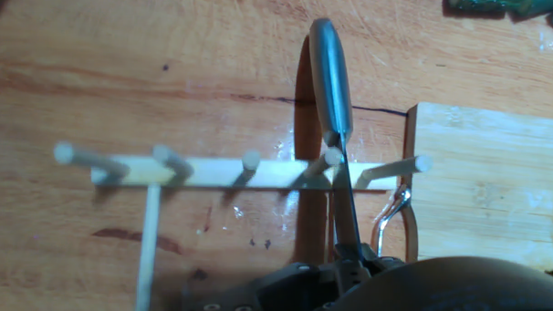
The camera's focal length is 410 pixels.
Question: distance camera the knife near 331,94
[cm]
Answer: 22.1 centimeters

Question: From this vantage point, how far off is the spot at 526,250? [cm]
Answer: 29.6 centimeters

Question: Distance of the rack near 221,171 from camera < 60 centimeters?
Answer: yes

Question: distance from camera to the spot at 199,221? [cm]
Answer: 29.9 centimeters

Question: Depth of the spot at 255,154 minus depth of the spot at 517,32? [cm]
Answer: -5.8 centimeters

